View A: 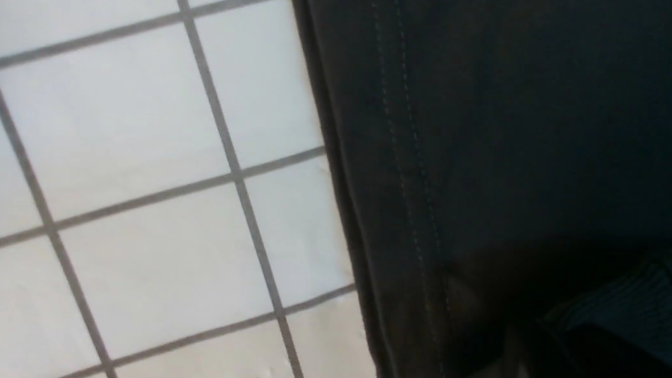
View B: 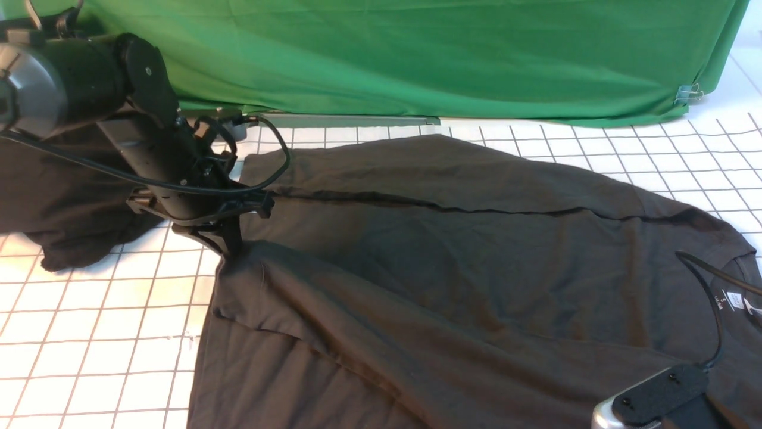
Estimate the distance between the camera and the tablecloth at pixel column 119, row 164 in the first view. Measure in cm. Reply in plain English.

The camera depth at the tablecloth at pixel column 119, row 164 in the first view is 14.0 centimeters.

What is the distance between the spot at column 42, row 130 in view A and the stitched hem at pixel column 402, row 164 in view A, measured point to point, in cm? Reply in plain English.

The straight-line distance between the spot at column 42, row 130 in view A and the stitched hem at pixel column 402, row 164 in view A is 8.6 centimeters.

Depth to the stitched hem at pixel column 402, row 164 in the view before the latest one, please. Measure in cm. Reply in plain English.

Looking through the camera, the stitched hem at pixel column 402, row 164 in the view before the latest one is about 15.2 centimeters away.

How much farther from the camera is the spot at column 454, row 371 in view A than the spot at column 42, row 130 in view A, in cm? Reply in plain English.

The depth gap between the spot at column 42, row 130 in view A and the farther spot at column 454, row 371 in view A is 2.9 centimeters.

